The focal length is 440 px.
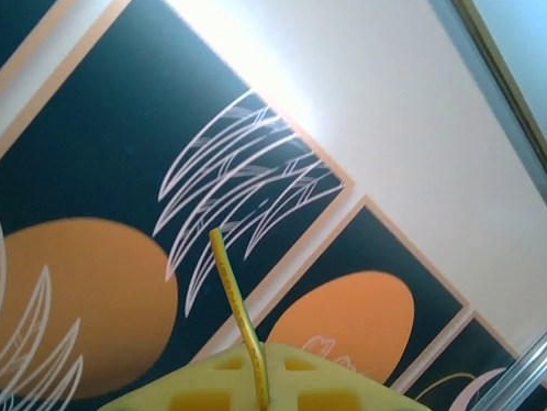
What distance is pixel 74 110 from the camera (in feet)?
1.24

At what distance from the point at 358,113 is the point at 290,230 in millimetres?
157

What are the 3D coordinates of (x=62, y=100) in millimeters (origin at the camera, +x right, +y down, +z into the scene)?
(-185, -92, 371)

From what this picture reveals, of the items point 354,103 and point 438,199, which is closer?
point 354,103

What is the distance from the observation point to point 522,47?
2.15m

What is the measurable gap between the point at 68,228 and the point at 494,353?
2.550 ft

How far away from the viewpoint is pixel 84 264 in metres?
0.43

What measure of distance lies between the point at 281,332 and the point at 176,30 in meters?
0.39

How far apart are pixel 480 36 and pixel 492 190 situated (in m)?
1.96

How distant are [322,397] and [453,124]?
1.838 feet

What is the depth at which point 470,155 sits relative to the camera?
0.60m

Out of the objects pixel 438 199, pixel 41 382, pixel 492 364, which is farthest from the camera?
pixel 492 364

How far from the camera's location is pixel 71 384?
482 millimetres

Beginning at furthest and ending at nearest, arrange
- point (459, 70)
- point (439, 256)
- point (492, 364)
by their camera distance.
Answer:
point (492, 364) → point (439, 256) → point (459, 70)

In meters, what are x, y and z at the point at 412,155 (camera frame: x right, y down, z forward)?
(0.176, -0.064, 0.558)

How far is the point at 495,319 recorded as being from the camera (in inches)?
30.59

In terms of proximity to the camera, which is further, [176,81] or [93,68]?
[176,81]

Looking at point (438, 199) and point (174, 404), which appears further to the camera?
point (438, 199)

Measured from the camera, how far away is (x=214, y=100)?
1.402ft

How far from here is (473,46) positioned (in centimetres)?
236.5

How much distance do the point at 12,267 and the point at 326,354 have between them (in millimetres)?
429

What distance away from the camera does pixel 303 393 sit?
0.234 feet

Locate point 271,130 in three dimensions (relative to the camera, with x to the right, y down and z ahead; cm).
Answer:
(-0.2, -8.0, 46.5)
